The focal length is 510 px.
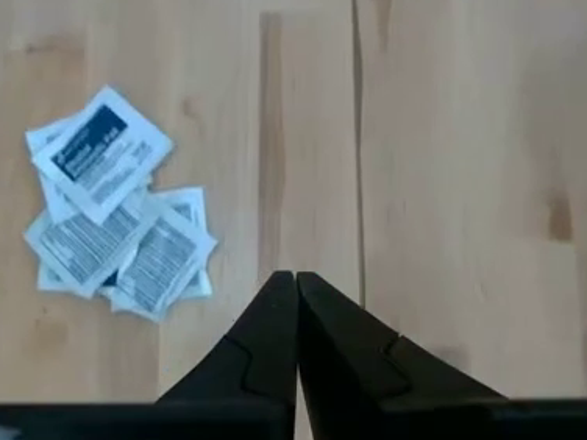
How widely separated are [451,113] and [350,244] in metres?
0.073

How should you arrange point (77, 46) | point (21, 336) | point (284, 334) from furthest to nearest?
1. point (77, 46)
2. point (21, 336)
3. point (284, 334)

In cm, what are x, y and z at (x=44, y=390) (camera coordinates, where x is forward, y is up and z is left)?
(21.8, -7.6, 11.1)

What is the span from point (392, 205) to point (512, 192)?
50 millimetres

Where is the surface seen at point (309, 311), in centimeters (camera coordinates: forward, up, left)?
(8.5, -1.5, -0.3)

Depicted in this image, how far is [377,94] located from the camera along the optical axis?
23.0cm

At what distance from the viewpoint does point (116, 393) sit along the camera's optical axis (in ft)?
0.709

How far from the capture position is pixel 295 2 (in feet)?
0.787

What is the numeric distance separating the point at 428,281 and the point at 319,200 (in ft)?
0.187

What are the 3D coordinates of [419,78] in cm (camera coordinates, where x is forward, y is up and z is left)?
(23.0, 6.3, -5.6)

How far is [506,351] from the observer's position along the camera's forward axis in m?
0.210

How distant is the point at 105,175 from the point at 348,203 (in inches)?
4.39

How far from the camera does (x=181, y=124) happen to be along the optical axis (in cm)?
23.4

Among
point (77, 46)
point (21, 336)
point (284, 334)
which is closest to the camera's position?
point (284, 334)

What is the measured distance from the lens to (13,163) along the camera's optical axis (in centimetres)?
23.6

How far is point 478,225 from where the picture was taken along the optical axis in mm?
219

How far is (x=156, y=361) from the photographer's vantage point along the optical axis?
0.217m

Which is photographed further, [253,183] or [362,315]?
[253,183]

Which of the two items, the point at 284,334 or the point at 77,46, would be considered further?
the point at 77,46

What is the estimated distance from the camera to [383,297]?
0.710 ft

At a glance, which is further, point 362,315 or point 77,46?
point 77,46

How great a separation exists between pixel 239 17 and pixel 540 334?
19.2cm

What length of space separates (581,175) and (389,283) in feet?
0.302
